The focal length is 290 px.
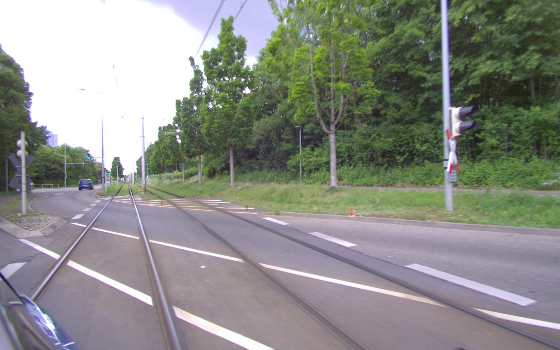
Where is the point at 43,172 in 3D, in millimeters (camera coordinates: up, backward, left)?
(256, -70867, 56682)

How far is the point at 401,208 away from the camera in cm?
871

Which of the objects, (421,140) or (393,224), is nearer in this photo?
(393,224)

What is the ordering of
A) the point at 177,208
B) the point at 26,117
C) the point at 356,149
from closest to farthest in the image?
1. the point at 177,208
2. the point at 356,149
3. the point at 26,117

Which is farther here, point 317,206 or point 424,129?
point 424,129

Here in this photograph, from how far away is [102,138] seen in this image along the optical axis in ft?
99.7

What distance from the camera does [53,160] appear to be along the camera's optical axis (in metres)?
71.6

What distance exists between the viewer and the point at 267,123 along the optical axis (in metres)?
23.5

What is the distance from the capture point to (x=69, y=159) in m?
77.6

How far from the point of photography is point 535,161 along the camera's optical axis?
11.8 meters

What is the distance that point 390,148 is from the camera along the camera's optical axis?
15.5 meters

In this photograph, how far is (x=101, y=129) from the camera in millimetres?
30259

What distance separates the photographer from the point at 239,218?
981cm

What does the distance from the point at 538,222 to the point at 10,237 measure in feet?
41.7

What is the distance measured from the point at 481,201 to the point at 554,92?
782 centimetres

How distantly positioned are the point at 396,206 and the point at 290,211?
341 centimetres

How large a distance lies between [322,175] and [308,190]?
599cm

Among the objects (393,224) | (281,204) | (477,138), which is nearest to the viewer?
(393,224)

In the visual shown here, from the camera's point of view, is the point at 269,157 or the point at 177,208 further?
the point at 269,157

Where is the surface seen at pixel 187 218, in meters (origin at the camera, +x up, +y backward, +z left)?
(-1.52, -10.34, 3.13)

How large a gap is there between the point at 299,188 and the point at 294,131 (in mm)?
11139

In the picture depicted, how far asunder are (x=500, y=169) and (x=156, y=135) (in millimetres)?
55034

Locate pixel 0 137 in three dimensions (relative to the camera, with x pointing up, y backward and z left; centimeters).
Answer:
(358, -2947, 2785)
